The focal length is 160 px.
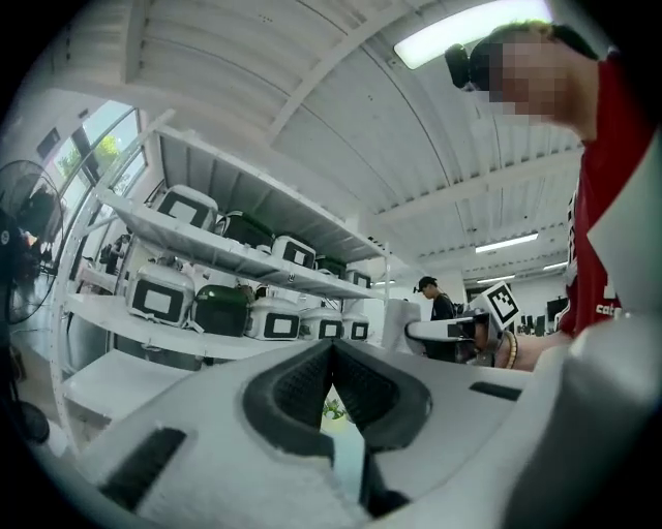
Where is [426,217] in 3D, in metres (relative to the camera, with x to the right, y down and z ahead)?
(1.705, -0.793, 2.462)

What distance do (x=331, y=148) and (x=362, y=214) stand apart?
3.495 feet

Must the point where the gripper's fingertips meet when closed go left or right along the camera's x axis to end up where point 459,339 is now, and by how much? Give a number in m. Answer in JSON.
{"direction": "right", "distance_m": 0.180}

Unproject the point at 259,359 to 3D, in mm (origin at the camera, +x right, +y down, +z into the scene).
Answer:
(-40, 55, 75)

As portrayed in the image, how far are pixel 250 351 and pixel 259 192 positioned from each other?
881 millimetres

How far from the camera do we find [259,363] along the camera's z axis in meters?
0.071

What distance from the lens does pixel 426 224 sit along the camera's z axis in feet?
8.714

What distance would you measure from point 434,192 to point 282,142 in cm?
211.8

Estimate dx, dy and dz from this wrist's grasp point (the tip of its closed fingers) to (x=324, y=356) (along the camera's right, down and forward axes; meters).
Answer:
(-0.012, 0.010, -0.016)

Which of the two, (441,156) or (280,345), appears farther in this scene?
(441,156)

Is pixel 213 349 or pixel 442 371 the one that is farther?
pixel 213 349

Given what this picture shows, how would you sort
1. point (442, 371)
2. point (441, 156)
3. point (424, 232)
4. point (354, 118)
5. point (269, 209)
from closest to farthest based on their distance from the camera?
point (442, 371)
point (269, 209)
point (354, 118)
point (441, 156)
point (424, 232)

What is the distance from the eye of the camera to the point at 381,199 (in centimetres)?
230.4

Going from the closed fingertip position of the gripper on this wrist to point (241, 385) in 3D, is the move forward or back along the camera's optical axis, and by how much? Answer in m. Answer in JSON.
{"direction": "back", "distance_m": 0.060}

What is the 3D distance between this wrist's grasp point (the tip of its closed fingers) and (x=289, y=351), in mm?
41

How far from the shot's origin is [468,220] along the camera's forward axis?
2268mm

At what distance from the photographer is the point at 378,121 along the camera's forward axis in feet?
3.936

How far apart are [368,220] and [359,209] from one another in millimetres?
368

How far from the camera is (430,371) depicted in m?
0.059

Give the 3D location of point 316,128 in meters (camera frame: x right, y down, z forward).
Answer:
(-0.156, -1.424, 1.357)

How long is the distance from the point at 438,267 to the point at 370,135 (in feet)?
14.461

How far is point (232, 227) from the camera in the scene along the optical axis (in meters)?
0.687

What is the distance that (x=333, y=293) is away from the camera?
157.7 cm

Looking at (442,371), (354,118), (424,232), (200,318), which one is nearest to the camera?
(442,371)

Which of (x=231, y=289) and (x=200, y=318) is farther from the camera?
(x=231, y=289)

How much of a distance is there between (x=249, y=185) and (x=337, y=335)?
1212 mm

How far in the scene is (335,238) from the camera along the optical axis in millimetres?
1314
